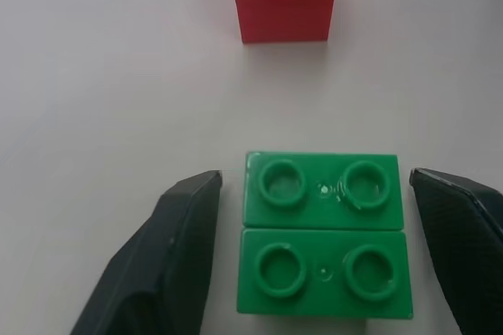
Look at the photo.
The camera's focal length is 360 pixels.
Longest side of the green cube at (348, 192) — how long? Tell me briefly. Estimated 3.7 centimeters.
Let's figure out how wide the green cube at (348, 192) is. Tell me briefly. About 1.8 centimeters, judging by the image.
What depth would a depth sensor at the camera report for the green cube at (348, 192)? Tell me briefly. It's about 8.3 centimeters away.
